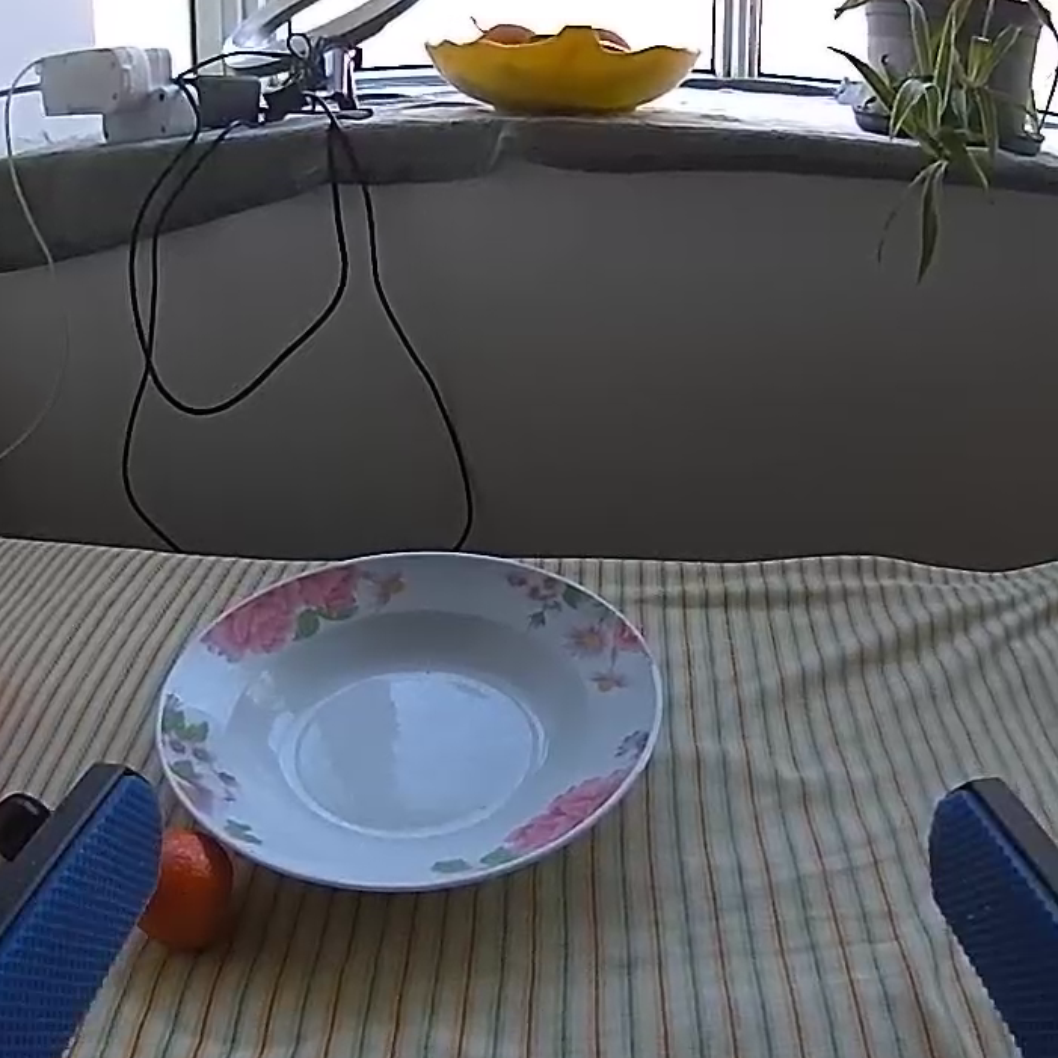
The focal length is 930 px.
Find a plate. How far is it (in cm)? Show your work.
Position in the image: (435, 717)
Edges: (156, 737), (660, 707)
Size in pixels = sqrt((660 - 156)**2 + (737 - 707)**2) = 505 px
Real size ~ 17.4 cm
Distance from the camera = focal length * real size / size in pixels = 930 * 17.4 / 505 = 32.0 cm
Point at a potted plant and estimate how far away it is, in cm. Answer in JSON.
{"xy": [954, 8], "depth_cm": 45.3}
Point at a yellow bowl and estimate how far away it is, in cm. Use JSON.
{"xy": [569, 70], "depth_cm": 54.5}
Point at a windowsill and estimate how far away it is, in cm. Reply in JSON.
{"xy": [426, 130], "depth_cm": 55.3}
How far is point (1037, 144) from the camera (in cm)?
52.0
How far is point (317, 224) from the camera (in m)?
0.581
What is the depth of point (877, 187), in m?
0.549
